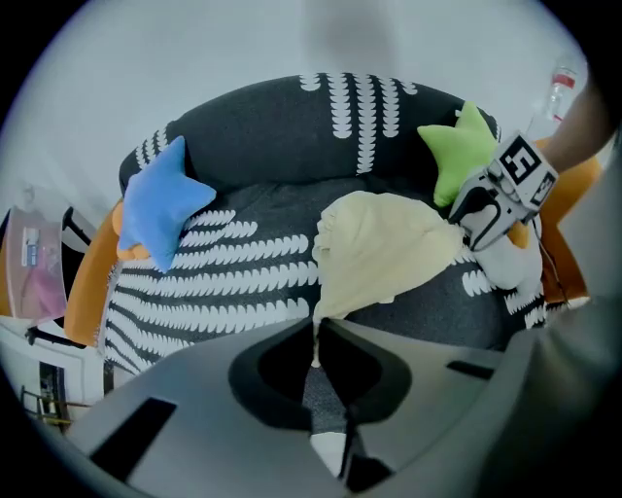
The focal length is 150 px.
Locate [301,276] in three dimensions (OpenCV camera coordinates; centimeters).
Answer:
(-1.9, 4.7, 24.6)

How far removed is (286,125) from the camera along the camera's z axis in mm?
296

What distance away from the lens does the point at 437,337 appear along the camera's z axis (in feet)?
0.54

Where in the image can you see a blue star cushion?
(160, 209)

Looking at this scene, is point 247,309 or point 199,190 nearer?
point 247,309

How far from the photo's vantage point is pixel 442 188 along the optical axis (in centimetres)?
28.5

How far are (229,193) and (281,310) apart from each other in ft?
1.20

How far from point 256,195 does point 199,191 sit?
14.3 centimetres

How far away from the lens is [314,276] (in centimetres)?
24.6

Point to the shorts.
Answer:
[383,247]

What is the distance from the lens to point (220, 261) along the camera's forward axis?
267mm

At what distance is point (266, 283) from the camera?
241 millimetres

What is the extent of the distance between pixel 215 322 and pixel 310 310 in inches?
6.44

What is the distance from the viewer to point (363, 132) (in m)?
0.31

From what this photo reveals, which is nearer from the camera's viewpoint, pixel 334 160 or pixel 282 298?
pixel 282 298

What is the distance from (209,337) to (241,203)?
0.32 metres

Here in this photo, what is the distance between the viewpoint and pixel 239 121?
10.83 inches

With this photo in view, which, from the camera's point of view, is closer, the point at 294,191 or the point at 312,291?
the point at 312,291

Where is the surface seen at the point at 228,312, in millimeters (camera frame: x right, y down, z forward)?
(-141, 106, 214)
